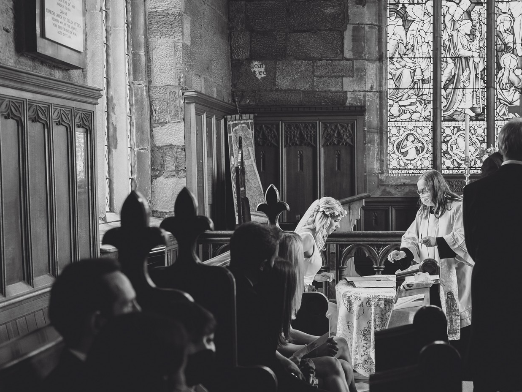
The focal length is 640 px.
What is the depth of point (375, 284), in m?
3.701
